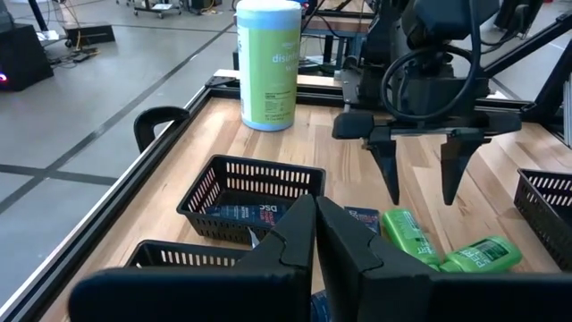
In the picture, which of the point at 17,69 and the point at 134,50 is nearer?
the point at 17,69

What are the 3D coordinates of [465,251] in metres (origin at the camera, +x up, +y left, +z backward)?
(-0.097, -0.195, -0.316)

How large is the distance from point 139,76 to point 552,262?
3.46m

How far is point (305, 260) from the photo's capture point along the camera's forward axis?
61 millimetres

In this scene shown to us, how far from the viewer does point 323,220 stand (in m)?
0.09

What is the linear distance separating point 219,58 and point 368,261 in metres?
3.85

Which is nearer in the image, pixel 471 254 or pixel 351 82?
pixel 471 254

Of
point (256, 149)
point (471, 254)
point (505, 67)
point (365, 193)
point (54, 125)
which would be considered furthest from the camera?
point (54, 125)

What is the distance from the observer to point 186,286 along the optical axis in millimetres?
35

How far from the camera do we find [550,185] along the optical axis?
0.39 m

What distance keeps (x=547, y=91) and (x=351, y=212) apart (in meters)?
0.53

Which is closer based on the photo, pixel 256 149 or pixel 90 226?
pixel 90 226

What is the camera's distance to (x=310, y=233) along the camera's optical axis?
0.246 ft

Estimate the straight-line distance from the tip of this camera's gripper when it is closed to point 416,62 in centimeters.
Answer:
25.4

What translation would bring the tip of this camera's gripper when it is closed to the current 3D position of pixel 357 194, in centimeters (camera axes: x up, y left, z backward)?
(-2.6, -9.0, -31.2)

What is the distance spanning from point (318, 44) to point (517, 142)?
3.29 metres

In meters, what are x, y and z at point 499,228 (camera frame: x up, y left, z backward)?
(-0.085, -0.276, -0.374)

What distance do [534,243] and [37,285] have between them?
1.819ft

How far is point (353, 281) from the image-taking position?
0.207 ft

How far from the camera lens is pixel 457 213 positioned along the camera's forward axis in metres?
0.40

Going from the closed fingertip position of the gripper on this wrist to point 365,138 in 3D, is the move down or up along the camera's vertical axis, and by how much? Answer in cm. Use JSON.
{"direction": "up", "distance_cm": 4.7}

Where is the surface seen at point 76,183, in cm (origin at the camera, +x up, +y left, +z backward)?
(-11.8, 123.9, -168.0)

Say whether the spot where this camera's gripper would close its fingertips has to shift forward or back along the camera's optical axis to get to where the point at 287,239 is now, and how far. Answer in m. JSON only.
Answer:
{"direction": "back", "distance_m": 0.039}

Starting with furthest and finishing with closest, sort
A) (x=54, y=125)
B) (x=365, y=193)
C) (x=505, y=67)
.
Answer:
(x=54, y=125)
(x=505, y=67)
(x=365, y=193)

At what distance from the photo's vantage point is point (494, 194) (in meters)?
0.43

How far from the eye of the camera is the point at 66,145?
199.7 centimetres

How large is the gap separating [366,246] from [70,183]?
206.9 centimetres
